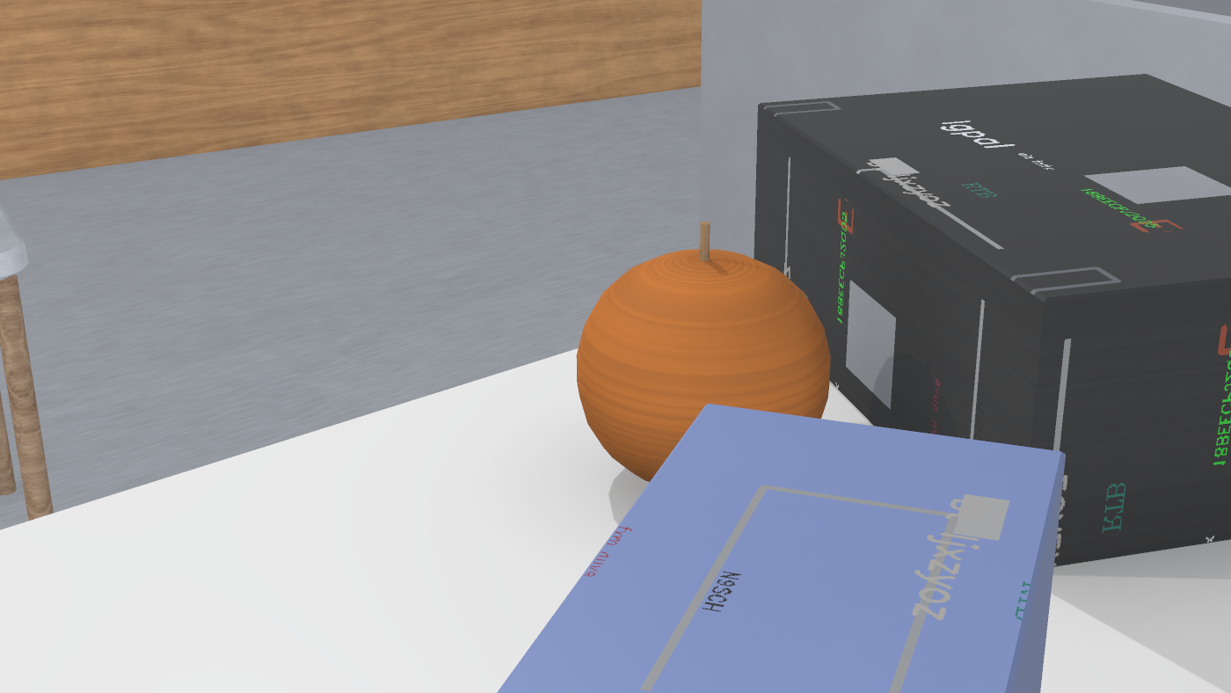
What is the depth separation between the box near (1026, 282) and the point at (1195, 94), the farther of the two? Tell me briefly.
Roughly 16.8 centimetres farther from the camera.
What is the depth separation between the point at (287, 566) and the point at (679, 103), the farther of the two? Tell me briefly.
Roughly 378.7 centimetres farther from the camera.
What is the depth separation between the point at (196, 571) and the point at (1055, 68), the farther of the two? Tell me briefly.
Roughly 78.6 centimetres farther from the camera.
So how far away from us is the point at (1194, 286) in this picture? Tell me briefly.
Close to 39.0 centimetres.
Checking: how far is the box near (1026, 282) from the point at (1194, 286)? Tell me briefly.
It's about 4.0 centimetres.
